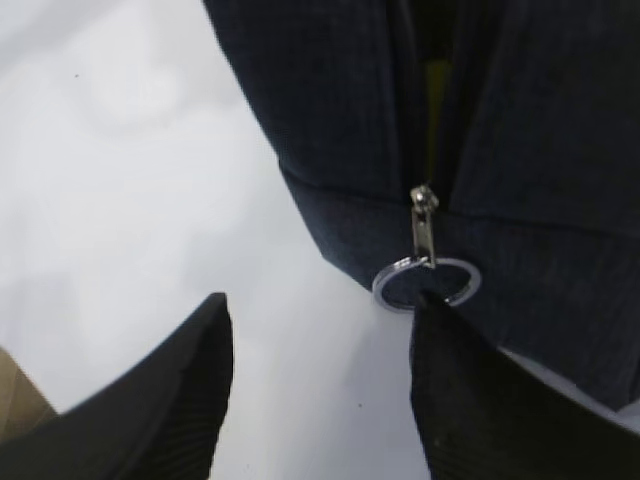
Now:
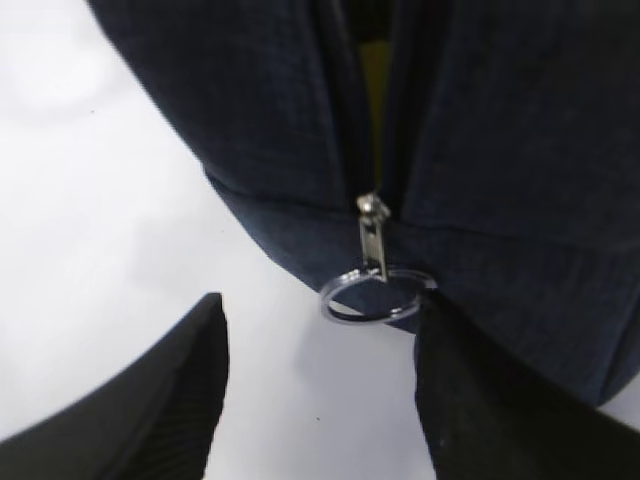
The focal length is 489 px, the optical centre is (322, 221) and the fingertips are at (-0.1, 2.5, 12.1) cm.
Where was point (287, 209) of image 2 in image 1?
[348, 199]
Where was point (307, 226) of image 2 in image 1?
[365, 216]
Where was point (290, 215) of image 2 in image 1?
[350, 205]
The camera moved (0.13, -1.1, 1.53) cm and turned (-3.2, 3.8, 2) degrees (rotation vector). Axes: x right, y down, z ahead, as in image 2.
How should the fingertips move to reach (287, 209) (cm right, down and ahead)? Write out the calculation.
Match in image 1: (348, 199)
Lens distortion: small
With the camera's turn undone = (348, 199) rotated by (3.2, -3.8, -2) degrees = (314, 171)
Disparity in y = 171 − 209 = -38 px
Pixels from centre = 171 − 221 = -50 px
Depth = (focal length × move down − pixels from centre × move ahead) ÷ disparity = (489 × (-1.1) − (-50) × 1.53) ÷ (-38) = (-537.9 − (-76.5)) ÷ (-38) = -461.4 ÷ (-38) = 12.1 cm
Right of the camera = (x − centre x) × depth ÷ focal length = (287 − 322) × 12.1 ÷ 489 = -0.9 cm
Down from the camera = (y − centre y) × depth ÷ focal length = (209 − 221) × 12.1 ÷ 489 = -0.3 cm
From the fingertips = (right, down, depth) − fingertips = (-0.9, -0.3, 12.1) − (-0.1, 2.5, 12.1) = (-0.8, -2.8, 0.0) cm
Between the fingers? no
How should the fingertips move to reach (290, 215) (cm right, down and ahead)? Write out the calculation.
Match in image 1: (350, 205)
Lens distortion: small
With the camera's turn undone = (350, 205) rotated by (3.2, -3.8, -2) degrees = (317, 177)
Disparity in y = 177 − 215 = -38 px
Pixels from centre = 177 − 221 = -44 px
Depth = (focal length × move down − pixels from centre × move ahead) ÷ disparity = (489 × (-1.1) − (-44) × 1.53) ÷ (-38) = (-537.9 − (-67.32)) ÷ (-38) = -470.58 ÷ (-38) = 12.4 cm
Right of the camera = (x − centre x) × depth ÷ focal length = (290 − 322) × 12.4 ÷ 489 = -0.8 cm
Down from the camera = (y − centre y) × depth ÷ focal length = (215 − 221) × 12.4 ÷ 489 = -0.2 cm
From the fingertips = (right, down, depth) − fingertips = (-0.8, -0.2, 12.4) − (-0.1, 2.5, 12.1) = (-0.7, -2.7, 0.3) cm
Between the fingers? no
